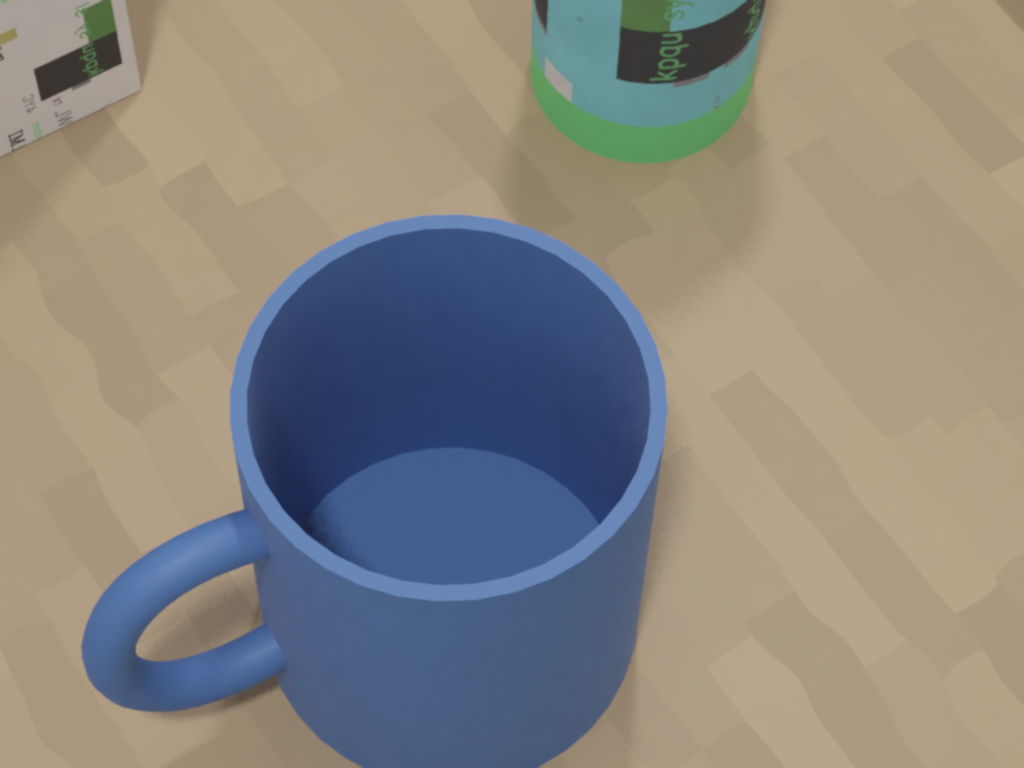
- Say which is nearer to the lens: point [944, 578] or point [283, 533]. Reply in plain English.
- That would be point [283, 533].
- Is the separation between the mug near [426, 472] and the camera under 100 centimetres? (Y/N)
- Y
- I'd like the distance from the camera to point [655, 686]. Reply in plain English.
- I'd estimate 55.2 centimetres.
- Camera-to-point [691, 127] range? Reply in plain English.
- 60.3 centimetres, roughly.
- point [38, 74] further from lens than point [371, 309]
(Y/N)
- Y
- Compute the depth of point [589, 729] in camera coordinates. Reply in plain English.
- 54.6 centimetres, roughly.
